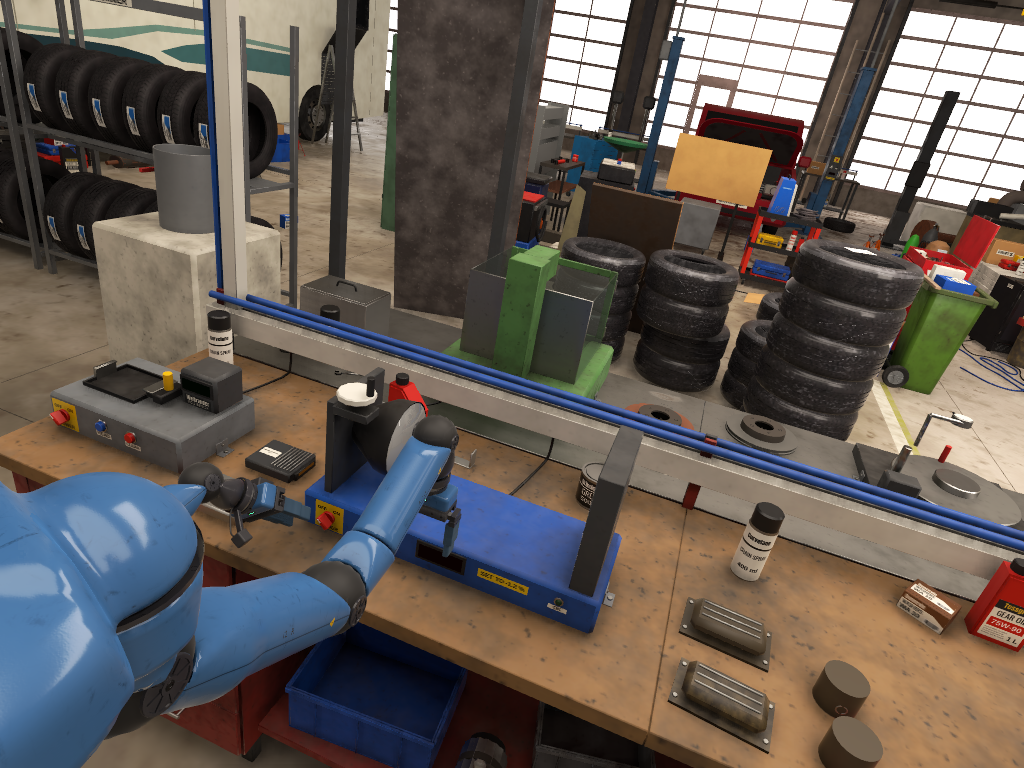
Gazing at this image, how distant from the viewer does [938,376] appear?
5.223 metres

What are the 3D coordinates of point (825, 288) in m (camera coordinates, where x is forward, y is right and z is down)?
(3.307, 1.665, -0.507)

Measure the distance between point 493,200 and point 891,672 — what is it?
3.757 metres

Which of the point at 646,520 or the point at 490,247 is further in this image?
the point at 490,247

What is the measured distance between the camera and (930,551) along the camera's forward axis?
1.478m

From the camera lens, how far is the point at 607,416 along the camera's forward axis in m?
1.650

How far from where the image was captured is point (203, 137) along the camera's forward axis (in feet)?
12.020

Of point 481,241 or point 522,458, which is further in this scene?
point 481,241

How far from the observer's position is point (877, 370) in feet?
11.386

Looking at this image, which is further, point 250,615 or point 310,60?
point 310,60

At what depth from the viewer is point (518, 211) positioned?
4.441m

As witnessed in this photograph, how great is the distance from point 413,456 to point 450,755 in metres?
1.115

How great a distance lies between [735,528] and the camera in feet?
5.407

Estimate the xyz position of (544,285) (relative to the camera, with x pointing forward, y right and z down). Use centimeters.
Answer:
(184.8, 9.6, -29.2)

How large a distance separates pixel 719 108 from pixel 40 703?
12752mm

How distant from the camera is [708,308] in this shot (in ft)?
13.593

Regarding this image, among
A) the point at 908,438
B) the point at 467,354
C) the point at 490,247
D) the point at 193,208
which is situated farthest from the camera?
the point at 908,438

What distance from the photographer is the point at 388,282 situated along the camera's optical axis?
5.645 meters

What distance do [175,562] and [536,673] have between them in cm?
87.1

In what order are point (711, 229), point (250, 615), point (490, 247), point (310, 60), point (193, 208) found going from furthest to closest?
point (310, 60)
point (711, 229)
point (490, 247)
point (193, 208)
point (250, 615)

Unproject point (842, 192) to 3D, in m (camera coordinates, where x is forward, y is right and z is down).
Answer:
(17.081, 9.069, -5.255)

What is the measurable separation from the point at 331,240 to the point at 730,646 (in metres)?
3.586

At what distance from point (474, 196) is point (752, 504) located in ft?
10.679
